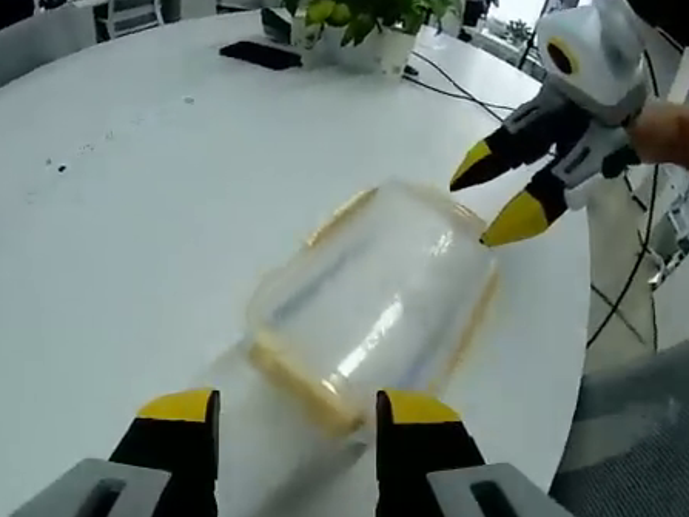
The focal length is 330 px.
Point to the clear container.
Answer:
(375, 307)

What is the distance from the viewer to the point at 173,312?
207 mm

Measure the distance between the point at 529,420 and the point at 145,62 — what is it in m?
0.804

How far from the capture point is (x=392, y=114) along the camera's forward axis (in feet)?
1.576

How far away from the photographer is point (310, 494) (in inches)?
6.21

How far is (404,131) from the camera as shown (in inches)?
17.84

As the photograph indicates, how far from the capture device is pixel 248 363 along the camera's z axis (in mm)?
201

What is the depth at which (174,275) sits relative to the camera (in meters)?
0.225

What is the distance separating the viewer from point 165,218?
0.256 metres

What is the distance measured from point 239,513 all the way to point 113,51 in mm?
896

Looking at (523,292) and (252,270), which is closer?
(252,270)

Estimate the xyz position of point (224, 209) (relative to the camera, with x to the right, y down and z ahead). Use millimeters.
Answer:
(-108, -44, 279)

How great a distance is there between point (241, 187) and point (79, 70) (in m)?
0.584

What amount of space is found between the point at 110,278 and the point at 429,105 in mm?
574

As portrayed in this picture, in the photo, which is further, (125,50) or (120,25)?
(120,25)

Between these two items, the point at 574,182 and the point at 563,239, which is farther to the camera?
the point at 563,239

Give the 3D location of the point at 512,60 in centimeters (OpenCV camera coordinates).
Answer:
(175.7, -189.5, 249.6)

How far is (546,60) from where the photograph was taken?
171mm
